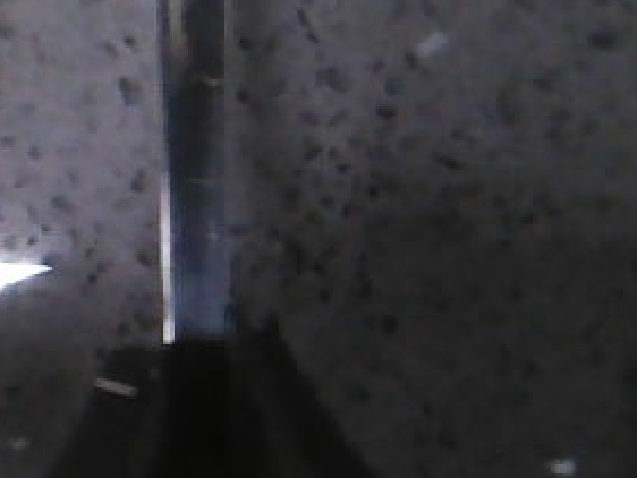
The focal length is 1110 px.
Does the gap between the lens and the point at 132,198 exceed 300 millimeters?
no

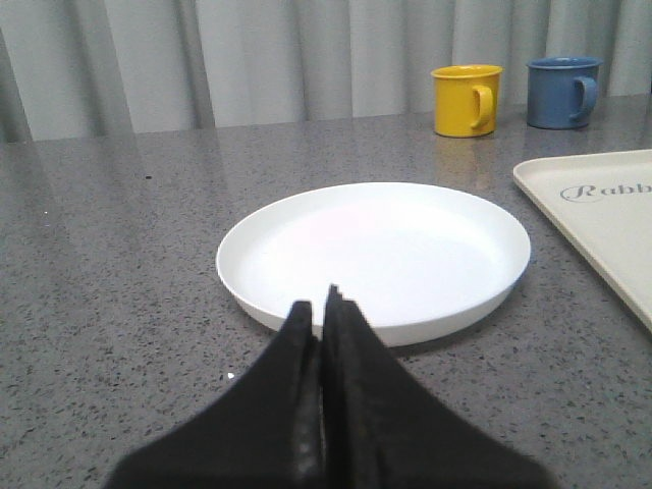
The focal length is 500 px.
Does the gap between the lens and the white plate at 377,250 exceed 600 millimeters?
no

